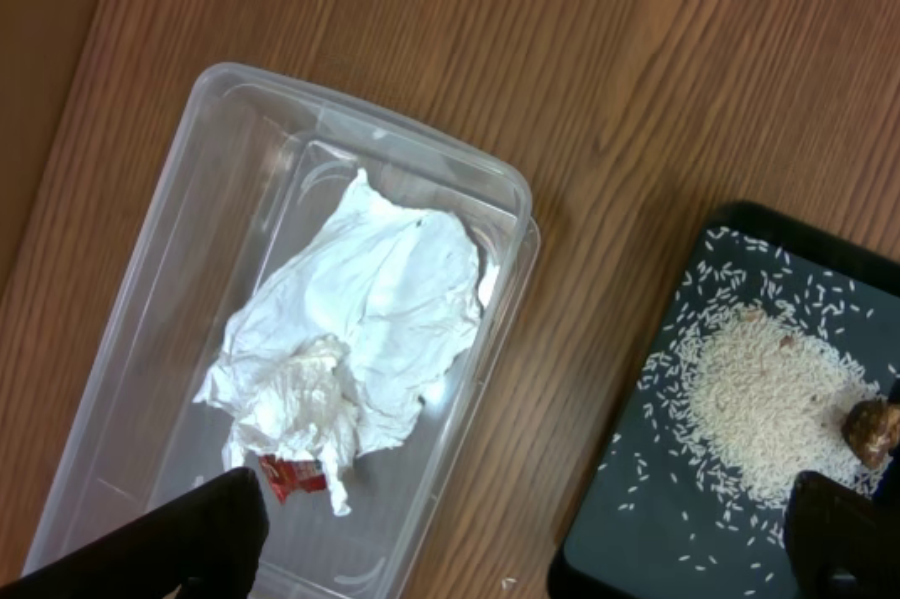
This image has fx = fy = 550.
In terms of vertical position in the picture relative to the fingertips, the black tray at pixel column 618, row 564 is further down.
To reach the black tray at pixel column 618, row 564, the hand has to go right.
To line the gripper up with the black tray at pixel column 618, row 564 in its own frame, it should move 6.3 centimeters right and 24.1 centimeters down.
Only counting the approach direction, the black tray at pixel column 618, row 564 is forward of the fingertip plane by 18.6 centimeters.
